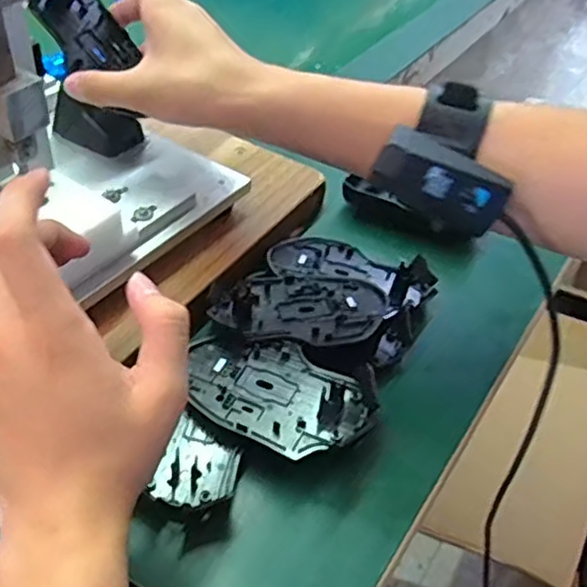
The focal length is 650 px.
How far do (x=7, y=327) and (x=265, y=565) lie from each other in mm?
176

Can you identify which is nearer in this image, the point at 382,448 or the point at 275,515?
the point at 275,515

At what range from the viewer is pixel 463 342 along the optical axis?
44.9 centimetres

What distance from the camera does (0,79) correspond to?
12.44 inches

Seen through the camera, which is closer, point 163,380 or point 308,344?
point 163,380

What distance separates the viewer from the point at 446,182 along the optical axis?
1.120 feet

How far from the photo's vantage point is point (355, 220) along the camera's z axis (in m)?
0.521

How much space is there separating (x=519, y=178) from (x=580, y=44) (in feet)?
3.494

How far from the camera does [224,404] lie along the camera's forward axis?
366 millimetres

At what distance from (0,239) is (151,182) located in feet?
0.731

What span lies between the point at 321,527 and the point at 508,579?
46.9 cm

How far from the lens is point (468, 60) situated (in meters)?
1.299

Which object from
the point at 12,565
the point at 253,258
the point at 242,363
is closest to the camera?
the point at 12,565

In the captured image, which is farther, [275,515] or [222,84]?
[222,84]

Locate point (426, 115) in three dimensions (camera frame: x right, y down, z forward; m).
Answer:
(0.071, -0.097, 0.371)

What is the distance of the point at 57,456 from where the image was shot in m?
0.251

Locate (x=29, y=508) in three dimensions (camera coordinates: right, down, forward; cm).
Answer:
(-10.8, 8.8, 25.0)

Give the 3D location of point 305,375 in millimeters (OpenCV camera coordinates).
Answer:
(6, 49, 385)

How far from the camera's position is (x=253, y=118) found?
0.391 meters

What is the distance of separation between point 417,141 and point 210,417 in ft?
0.601

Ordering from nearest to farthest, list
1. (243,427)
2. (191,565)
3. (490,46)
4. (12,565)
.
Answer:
(12,565)
(191,565)
(243,427)
(490,46)

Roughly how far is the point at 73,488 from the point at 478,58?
124.6 centimetres

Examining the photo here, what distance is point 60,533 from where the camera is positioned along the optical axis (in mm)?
243
